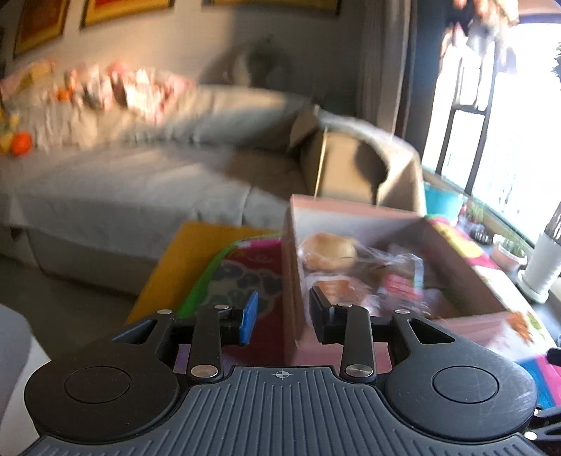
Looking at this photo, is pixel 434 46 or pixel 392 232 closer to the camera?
pixel 392 232

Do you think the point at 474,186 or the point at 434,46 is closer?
the point at 434,46

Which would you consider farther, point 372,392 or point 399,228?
point 399,228

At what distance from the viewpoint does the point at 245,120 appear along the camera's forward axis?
1.09 metres

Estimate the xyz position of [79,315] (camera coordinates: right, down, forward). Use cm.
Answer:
(-71.1, 29.3, 68.5)

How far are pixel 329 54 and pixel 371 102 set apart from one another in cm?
46.9

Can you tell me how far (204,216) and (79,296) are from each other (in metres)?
0.65

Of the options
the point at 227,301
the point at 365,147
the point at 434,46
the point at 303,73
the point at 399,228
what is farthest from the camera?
the point at 303,73

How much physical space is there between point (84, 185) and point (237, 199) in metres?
0.50

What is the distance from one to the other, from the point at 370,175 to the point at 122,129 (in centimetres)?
117.6

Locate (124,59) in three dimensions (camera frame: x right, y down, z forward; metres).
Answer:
(-0.925, -1.020, 1.092)

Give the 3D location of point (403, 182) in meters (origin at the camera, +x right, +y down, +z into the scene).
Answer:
(0.306, -0.125, 0.606)

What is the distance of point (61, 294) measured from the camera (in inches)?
28.77

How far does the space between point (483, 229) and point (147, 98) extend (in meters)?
2.68

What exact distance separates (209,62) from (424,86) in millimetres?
1065

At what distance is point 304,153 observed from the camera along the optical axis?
817 millimetres

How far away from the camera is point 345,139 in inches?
22.67

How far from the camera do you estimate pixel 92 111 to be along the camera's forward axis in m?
1.01

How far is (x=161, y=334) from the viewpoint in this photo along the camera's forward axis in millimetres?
75

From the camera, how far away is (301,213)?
1.011ft

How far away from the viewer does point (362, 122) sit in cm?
96.3

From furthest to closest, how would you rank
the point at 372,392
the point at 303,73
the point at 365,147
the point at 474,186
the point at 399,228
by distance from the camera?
the point at 474,186 > the point at 303,73 > the point at 365,147 > the point at 399,228 > the point at 372,392

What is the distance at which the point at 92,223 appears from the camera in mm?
633
